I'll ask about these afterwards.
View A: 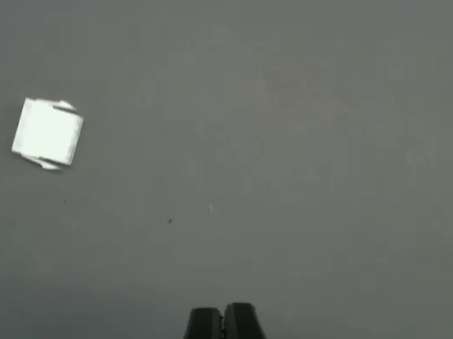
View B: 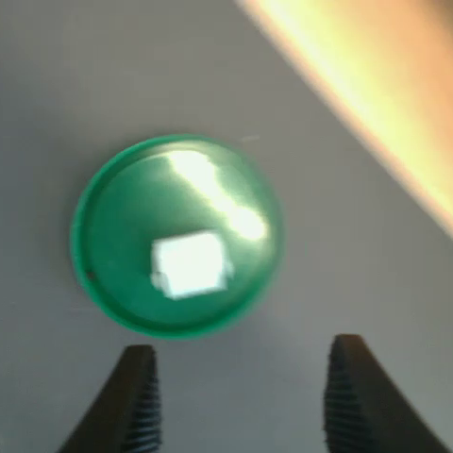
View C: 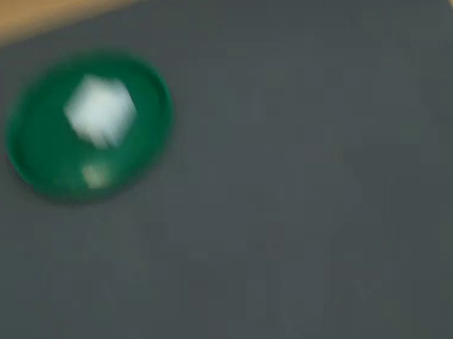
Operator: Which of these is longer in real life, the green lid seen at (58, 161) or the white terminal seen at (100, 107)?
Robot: the green lid
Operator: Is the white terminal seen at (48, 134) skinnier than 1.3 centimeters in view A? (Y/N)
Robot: N
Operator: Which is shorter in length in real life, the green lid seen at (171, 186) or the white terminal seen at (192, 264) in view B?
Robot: the white terminal
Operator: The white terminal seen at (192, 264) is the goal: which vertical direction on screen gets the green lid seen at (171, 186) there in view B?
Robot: down
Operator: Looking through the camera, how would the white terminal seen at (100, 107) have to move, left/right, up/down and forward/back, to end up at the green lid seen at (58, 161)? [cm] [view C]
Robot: left by 2.2 centimeters / down by 2.7 centimeters / forward by 0.3 centimeters
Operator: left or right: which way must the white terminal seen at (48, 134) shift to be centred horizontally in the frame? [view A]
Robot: right
